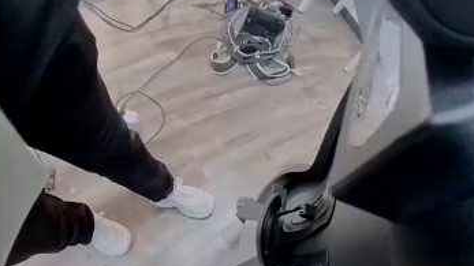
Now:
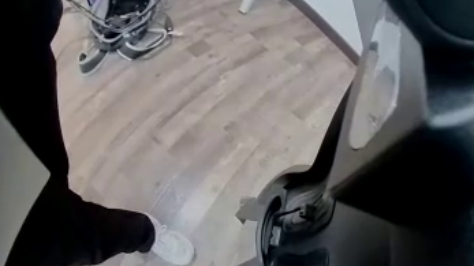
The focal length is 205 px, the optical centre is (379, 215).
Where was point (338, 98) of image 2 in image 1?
hidden
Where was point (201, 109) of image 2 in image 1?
[306, 145]
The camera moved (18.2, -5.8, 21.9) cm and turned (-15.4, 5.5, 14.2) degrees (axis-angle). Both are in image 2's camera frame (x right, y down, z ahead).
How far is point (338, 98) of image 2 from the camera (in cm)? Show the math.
Same point in image 1: hidden, so can't triangulate
Depth ≈ 131.7 cm
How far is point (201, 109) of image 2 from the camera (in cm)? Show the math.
Same point in image 1: (306, 145)
Lens distortion: too large to triangulate
Depth ≈ 69.3 cm
